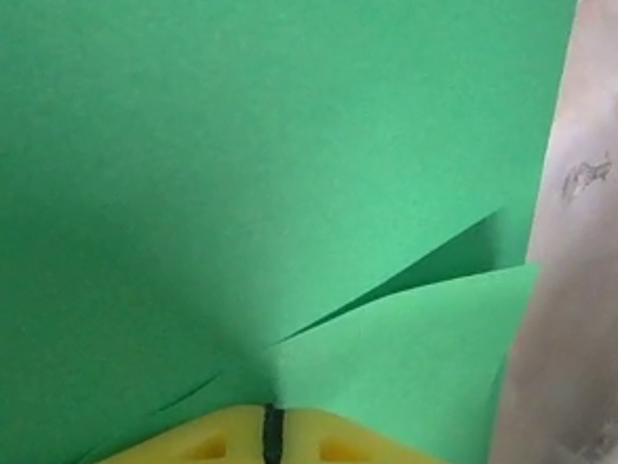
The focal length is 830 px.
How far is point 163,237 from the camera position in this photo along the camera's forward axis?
7.8 cm

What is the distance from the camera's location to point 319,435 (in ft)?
0.278

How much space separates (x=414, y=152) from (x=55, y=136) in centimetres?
4.6

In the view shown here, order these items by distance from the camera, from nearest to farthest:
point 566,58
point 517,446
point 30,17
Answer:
1. point 30,17
2. point 566,58
3. point 517,446

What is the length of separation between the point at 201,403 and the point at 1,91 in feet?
0.138

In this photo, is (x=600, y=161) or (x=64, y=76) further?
(x=600, y=161)

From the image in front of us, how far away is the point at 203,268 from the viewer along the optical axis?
8.3 centimetres

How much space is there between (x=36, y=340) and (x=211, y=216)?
0.065ft

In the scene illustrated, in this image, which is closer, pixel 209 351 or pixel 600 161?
pixel 209 351

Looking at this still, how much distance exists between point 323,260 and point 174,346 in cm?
2.0

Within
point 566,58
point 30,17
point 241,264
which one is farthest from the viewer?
point 566,58

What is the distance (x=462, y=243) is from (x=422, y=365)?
17 mm

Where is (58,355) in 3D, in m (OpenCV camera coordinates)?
(-0.023, 0.011, 0.075)

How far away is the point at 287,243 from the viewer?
0.294 feet

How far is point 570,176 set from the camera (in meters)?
0.129

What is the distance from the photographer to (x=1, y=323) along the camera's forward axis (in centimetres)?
7.0

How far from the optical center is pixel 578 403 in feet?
0.536

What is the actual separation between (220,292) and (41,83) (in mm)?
30

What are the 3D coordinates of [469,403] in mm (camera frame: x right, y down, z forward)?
(23, 25, 127)

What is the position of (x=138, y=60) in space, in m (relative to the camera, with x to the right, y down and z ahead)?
(-0.015, -0.015, 0.069)

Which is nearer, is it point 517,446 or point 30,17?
point 30,17

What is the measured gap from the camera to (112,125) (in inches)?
2.76

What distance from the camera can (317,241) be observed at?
0.304 ft
